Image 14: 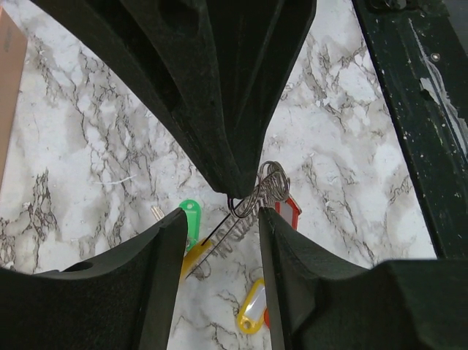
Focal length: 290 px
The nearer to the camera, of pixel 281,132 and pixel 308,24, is pixel 308,24.
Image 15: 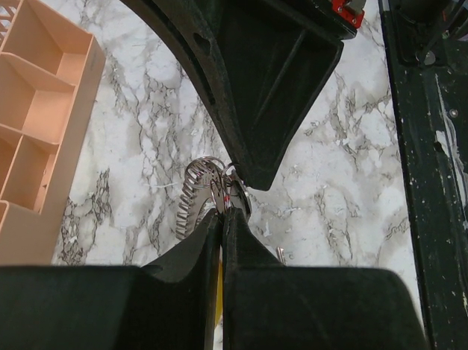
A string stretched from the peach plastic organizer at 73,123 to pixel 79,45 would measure 13 cm.
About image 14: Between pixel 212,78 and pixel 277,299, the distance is 7 cm.
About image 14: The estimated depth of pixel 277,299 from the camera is 9 cm.
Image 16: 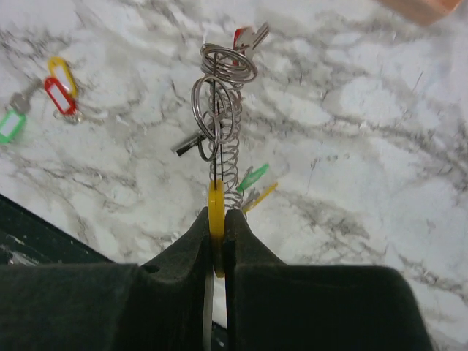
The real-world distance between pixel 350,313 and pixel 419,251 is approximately 37 cm.
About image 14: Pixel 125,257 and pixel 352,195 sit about 26 cm from each other.
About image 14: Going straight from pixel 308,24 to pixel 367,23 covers 36 cm.
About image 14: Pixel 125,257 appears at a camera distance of 8 cm.
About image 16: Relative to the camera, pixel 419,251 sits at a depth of 33 cm.
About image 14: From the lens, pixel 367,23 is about 38 cm away.
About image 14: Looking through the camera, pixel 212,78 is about 7 cm away.
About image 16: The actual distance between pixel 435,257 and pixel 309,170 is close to 18 cm.
